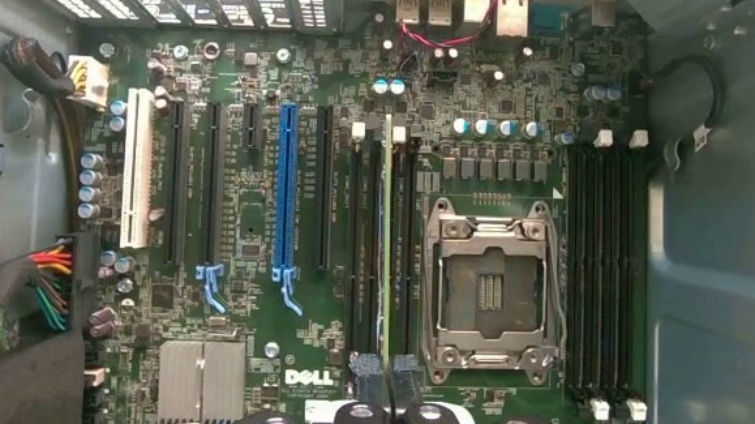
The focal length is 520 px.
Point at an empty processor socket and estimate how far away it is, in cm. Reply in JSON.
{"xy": [490, 290], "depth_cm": 28.6}
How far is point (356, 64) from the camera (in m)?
0.294
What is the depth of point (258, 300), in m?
0.285
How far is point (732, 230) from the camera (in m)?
0.233
